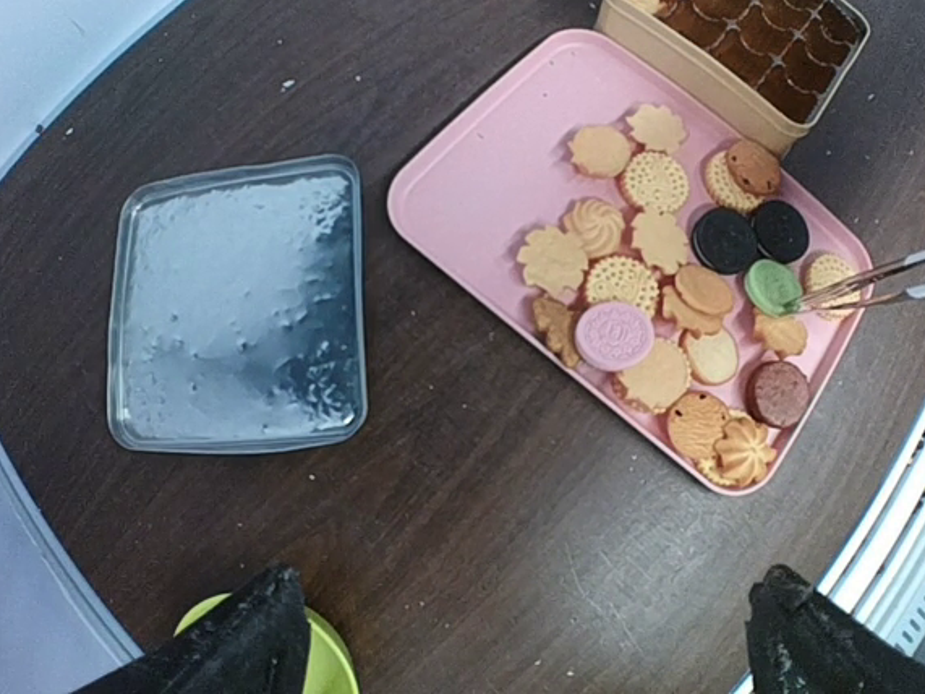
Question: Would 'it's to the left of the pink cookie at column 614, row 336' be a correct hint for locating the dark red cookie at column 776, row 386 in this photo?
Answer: no

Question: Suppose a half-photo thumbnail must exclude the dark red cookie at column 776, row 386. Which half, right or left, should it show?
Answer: left

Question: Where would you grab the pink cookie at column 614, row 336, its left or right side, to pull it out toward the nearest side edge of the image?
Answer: right

